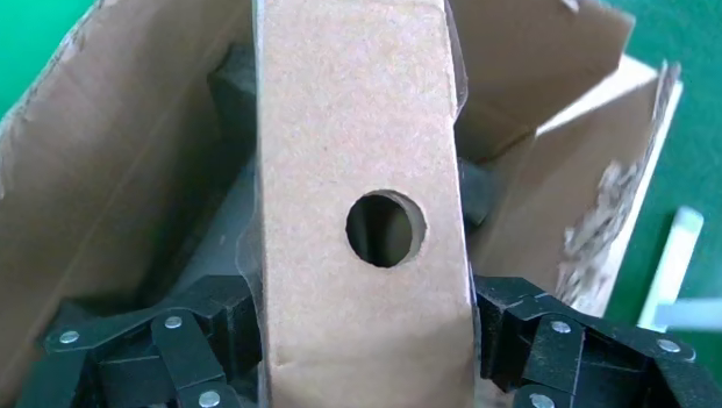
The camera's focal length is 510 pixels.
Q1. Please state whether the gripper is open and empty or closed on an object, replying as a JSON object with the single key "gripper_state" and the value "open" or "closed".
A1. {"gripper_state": "closed"}

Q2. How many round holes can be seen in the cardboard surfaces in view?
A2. One round hole.

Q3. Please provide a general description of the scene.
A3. A black, two-sided gripper holds a light brown cardboard piece with a circular hole above an open cardboard box with torn edges. Some dark items are partly visible inside the box. The box rests on a green surface, with slender white or pale objects lying to the right.

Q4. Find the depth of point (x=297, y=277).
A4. 11.6 centimetres

